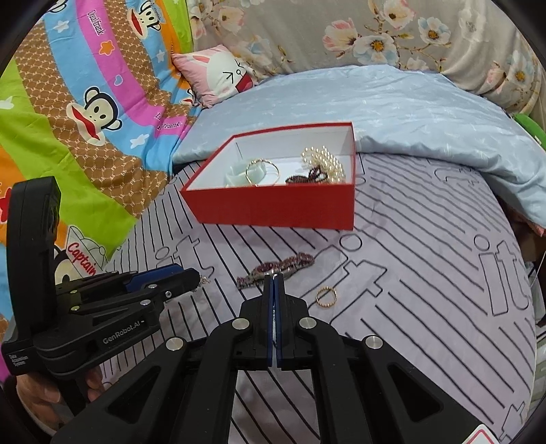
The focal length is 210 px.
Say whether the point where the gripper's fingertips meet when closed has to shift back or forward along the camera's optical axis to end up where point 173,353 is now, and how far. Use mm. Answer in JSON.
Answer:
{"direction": "back", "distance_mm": 70}

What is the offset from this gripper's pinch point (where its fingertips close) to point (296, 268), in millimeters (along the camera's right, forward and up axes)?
(22, 88, -4)

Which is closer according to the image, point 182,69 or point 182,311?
point 182,311

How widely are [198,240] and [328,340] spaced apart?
0.258m

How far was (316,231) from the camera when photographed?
0.810 feet

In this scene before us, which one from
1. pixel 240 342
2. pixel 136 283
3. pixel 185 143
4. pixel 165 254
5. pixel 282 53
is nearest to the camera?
pixel 240 342

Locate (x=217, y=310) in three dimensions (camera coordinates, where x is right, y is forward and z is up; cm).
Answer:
(-6.0, 20.9, -8.6)

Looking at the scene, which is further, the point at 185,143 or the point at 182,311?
the point at 185,143

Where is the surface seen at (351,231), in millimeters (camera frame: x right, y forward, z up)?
(89, 231, -2)

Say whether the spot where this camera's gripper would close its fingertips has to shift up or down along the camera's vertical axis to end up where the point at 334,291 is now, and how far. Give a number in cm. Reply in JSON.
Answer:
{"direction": "down", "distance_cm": 2.2}

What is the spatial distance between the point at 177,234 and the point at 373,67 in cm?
104.9

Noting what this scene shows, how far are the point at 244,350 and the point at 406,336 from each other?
0.497 feet

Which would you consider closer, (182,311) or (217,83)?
(182,311)

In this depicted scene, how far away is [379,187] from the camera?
267 mm

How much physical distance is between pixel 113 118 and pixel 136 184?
25.3 centimetres

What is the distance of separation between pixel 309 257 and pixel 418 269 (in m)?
0.117

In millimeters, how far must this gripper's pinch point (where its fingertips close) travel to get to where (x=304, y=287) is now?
83

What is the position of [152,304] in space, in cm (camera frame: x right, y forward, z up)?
(-6.7, 9.7, -4.1)

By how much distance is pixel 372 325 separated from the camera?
158 millimetres

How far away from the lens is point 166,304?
8.97 inches

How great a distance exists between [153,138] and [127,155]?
0.108m

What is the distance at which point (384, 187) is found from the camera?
0.264 m

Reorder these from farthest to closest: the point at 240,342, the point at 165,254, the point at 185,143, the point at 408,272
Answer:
the point at 185,143 > the point at 165,254 > the point at 408,272 > the point at 240,342

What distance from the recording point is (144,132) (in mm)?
507

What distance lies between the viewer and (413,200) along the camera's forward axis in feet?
0.769

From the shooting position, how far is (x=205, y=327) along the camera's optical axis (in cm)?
19.8

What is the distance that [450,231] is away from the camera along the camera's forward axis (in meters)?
0.188
